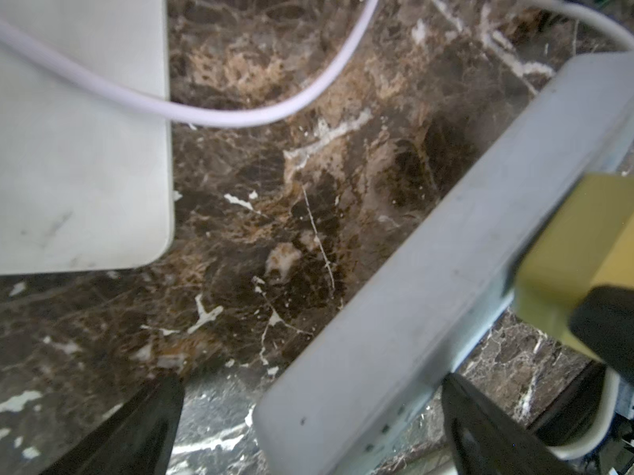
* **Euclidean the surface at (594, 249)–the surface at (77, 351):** 14.9 cm.
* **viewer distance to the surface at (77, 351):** 8.4 cm.
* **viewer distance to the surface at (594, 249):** 6.6 cm.
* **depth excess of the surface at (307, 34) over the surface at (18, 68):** 3.8 cm.
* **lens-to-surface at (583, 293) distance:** 6.3 cm.
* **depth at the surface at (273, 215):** 10.2 cm.
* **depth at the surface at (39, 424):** 8.3 cm.
